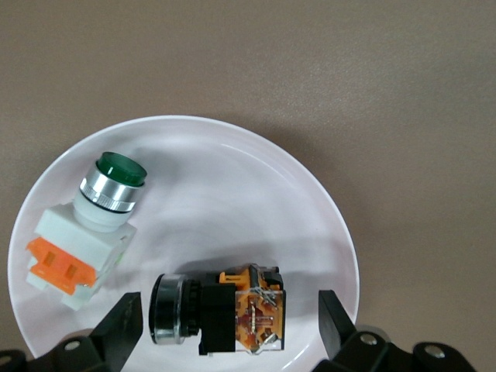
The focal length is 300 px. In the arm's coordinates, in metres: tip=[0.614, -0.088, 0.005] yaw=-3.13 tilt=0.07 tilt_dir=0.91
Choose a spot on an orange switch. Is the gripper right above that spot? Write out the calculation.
Orange switch: at (217, 309)
Spot straight below the gripper: (229, 296)
Gap right in the picture ≈ -0.004 m
Gap up in the picture ≈ 0.002 m
Picture right, in the arm's axes = (cos(yaw), sin(yaw)) = (cos(-3.13), sin(-3.13)) = (-1.000, -0.012)
Picture up, in the arm's axes = (-sin(yaw), cos(yaw)) = (0.012, -1.000)
Move = gap right · picture right + gap up · picture up = -0.004 · (-1.000, -0.012) + 0.002 · (0.012, -1.000) = (0.004, -0.002) m
New position = tip + move = (0.614, -0.088) + (0.004, -0.002) = (0.618, -0.090) m
Length of the move = √(0.004² + (-0.002)²) = 0.004 m
Lined up (within 0.02 m)? 0.004 < 0.02, so yes
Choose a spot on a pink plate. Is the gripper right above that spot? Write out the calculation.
Pink plate: at (310, 186)
Spot straight below the gripper: (229, 296)
Gap right in the picture ≈ 0.044 m
Gap up in the picture ≈ 0.059 m
Picture right, in the arm's axes = (cos(yaw), sin(yaw)) = (cos(-3.13), sin(-3.13)) = (-1.000, -0.012)
Picture up, in the arm's axes = (-sin(yaw), cos(yaw)) = (0.012, -1.000)
Move = gap right · picture right + gap up · picture up = 0.044 · (-1.000, -0.012) + 0.059 · (0.012, -1.000) = (-0.043, -0.060) m
New position = tip + move = (0.614, -0.088) + (-0.043, -0.060) = (0.571, -0.148) m
Length of the move = √((-0.043)² + (-0.060)²) = 0.074 m
Lined up (within 0.02 m)? 0.074 ≥ 0.02, so no
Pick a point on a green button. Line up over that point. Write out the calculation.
Green button: at (93, 225)
Spot straight below the gripper: (229, 296)
Gap right in the picture ≈ -0.062 m
Gap up in the picture ≈ 0.045 m
Picture right, in the arm's axes = (cos(yaw), sin(yaw)) = (cos(-3.13), sin(-3.13)) = (-1.000, -0.012)
Picture up, in the arm's axes = (-sin(yaw), cos(yaw)) = (0.012, -1.000)
Move = gap right · picture right + gap up · picture up = -0.062 · (-1.000, -0.012) + 0.045 · (0.012, -1.000) = (0.063, -0.044) m
New position = tip + move = (0.614, -0.088) + (0.063, -0.044) = (0.677, -0.132) m
Length of the move = √(0.063² + (-0.044)²) = 0.077 m
Already lined up (within 0.02 m)? 0.077 ≥ 0.02, so no
